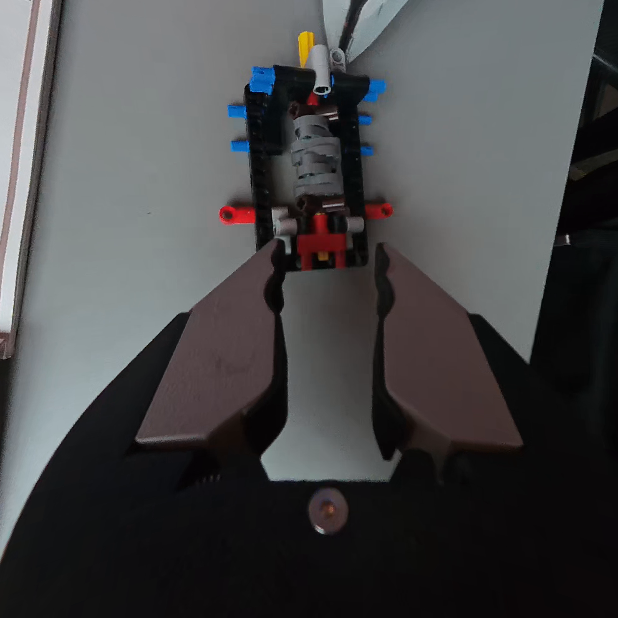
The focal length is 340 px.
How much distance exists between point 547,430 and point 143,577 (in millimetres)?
70

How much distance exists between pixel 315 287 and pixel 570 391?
19.0 cm

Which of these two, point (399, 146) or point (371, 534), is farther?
point (399, 146)

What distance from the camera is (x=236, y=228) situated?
16.3cm

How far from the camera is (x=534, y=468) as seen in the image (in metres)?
0.059

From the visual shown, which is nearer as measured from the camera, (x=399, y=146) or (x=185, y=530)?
(x=185, y=530)

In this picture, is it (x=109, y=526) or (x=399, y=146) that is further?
(x=399, y=146)

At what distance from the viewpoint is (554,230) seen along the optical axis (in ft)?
0.701

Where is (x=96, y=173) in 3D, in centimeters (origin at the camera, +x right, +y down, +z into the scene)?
(-9.0, -5.9, 14.5)

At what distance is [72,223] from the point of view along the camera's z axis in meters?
0.147

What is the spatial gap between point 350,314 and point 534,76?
197 mm

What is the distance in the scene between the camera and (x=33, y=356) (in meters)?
0.151

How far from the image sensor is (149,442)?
68 millimetres

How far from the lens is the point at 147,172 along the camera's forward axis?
0.150m

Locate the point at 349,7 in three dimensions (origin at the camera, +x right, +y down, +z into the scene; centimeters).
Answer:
(1.8, -13.4, 13.4)

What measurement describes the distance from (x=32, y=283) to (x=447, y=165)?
0.213 meters

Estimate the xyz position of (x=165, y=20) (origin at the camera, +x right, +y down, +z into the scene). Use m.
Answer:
(-0.063, -0.129, 0.142)

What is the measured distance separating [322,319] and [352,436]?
6.9 cm

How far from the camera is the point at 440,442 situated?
65 mm

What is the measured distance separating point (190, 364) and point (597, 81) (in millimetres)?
1066

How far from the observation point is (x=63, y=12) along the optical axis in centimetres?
13.4
